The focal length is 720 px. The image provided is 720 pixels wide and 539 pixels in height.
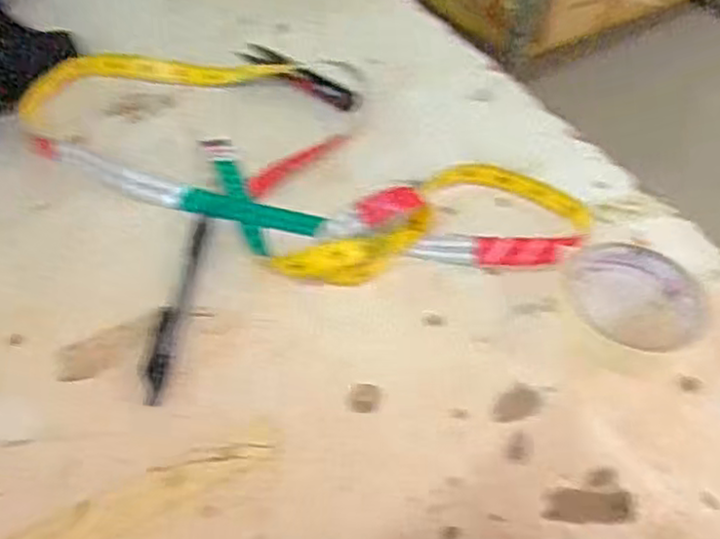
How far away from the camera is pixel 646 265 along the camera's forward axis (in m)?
0.46

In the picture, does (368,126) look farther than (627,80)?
No

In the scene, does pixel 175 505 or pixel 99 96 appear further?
pixel 99 96

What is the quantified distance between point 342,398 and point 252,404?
4.9 centimetres

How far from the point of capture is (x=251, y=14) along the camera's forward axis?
0.63 meters

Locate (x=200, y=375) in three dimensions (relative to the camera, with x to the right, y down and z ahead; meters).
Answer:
(-0.087, 0.058, 0.395)

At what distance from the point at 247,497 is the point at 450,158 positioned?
294 millimetres

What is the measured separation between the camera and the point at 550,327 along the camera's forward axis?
0.43 m

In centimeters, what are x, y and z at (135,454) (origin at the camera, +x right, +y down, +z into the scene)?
(-11.4, 9.4, 36.5)

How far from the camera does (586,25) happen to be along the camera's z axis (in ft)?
5.60

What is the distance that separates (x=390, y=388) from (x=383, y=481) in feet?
0.18

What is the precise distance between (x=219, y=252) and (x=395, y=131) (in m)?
0.18

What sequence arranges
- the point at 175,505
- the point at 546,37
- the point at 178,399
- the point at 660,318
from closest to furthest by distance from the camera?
the point at 175,505 < the point at 178,399 < the point at 660,318 < the point at 546,37

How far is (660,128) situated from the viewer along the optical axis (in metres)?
1.75

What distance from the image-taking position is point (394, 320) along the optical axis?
1.411ft

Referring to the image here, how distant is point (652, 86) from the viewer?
1.73 meters

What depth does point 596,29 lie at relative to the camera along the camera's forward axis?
1.72 m

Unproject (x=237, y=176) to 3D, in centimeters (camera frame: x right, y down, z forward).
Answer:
(-8.2, -6.2, 48.3)

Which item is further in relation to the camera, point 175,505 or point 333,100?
point 333,100

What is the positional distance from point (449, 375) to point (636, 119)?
1.53 metres

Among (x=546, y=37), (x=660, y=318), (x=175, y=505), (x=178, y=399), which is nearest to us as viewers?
(x=175, y=505)

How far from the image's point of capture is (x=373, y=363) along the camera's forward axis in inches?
16.16

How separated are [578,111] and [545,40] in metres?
0.19
